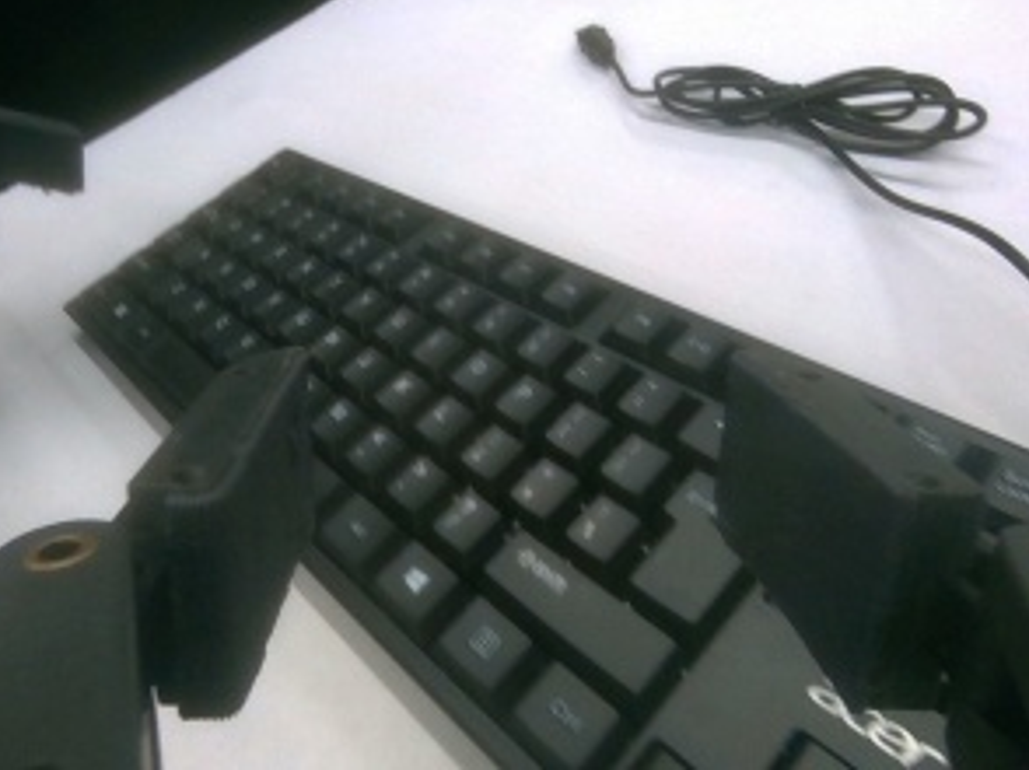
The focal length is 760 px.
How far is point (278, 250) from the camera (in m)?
0.304
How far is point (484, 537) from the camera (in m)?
0.188
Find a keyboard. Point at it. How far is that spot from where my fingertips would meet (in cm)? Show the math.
Where the fingertips would meet: pixel (507, 394), depth ≈ 11.2 cm
Keyboard: pixel (523, 554), depth ≈ 18.2 cm
Ahead = object depth - fingertip depth = 18.2 - 11.2 = 7.0 cm
Right of the fingertips ≈ 0.9 cm
Down from the fingertips ≈ 4.2 cm
Straight-line distance = √(ahead² + right² + down²) = √(7.0² + 0.9² + 4.2²) = 8.2 cm
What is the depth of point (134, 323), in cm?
29.8
